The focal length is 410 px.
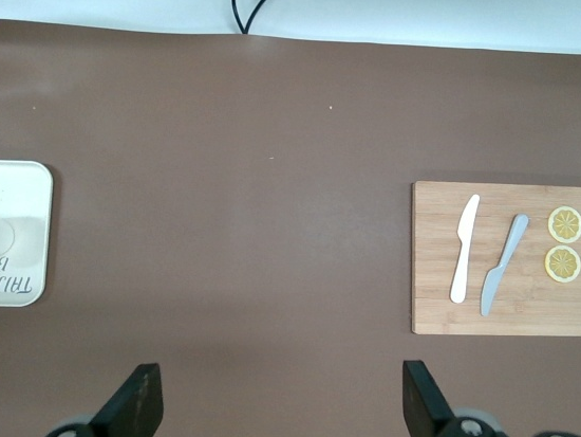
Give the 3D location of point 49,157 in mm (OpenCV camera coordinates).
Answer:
(-377, -96, 653)

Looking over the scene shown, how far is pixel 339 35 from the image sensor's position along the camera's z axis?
679 mm

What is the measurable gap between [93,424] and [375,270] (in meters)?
0.56

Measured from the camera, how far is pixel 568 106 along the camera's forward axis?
26.29 inches

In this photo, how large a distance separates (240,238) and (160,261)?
12.8 centimetres

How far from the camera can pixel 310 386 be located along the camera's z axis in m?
0.62

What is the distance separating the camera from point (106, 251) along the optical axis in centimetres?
64.0

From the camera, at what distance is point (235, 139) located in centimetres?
65.8

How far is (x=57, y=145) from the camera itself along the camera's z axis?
654mm

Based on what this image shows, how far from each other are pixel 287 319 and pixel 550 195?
0.47m

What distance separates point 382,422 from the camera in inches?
24.30

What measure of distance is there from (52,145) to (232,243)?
0.32 meters

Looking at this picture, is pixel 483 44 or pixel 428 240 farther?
pixel 483 44

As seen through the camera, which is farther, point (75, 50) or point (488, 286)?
point (75, 50)

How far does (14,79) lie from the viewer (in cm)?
66.4

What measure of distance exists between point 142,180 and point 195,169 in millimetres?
85

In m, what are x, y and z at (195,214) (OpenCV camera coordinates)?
(-0.147, -0.007, 0.646)

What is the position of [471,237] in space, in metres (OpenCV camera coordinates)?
(0.288, 0.030, 0.635)

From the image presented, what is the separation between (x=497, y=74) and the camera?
0.67 m

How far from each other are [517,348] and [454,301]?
129mm

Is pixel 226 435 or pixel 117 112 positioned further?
pixel 117 112
